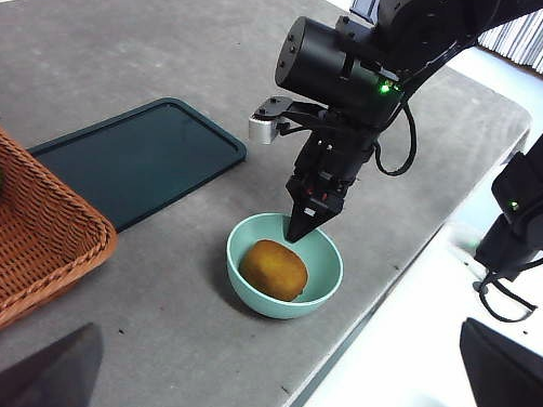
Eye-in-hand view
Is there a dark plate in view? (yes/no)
Yes.
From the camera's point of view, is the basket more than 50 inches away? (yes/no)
No.
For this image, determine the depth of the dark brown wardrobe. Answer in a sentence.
I can't answer that: there isn't a dark brown wardrobe in the photo.
